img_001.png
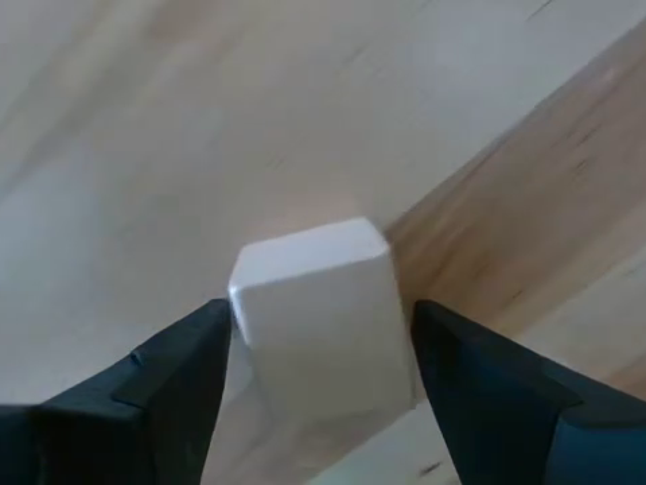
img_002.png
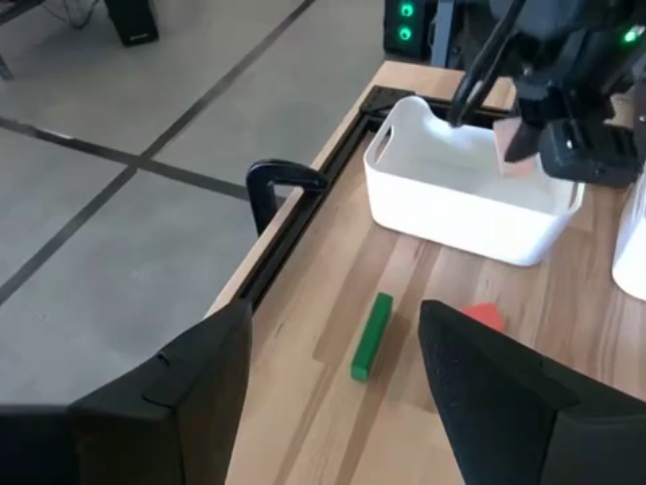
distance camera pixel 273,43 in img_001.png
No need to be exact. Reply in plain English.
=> About 10 cm from the camera.
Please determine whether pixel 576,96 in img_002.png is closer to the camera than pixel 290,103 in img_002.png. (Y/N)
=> Y
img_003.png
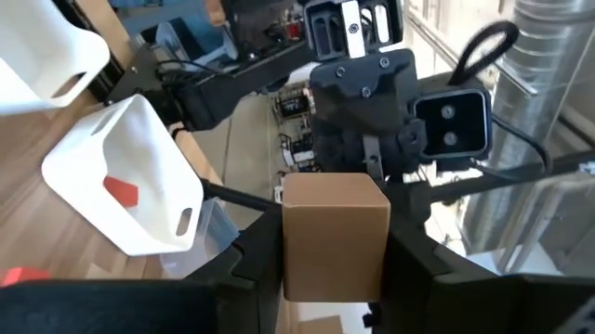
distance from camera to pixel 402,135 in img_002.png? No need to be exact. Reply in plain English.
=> The depth is 50 cm.
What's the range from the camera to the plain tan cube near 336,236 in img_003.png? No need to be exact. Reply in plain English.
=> 8 cm, roughly.
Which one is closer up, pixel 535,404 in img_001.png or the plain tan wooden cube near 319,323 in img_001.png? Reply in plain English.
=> Pixel 535,404 in img_001.png sits closer.
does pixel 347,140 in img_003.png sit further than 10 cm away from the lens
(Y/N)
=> Y
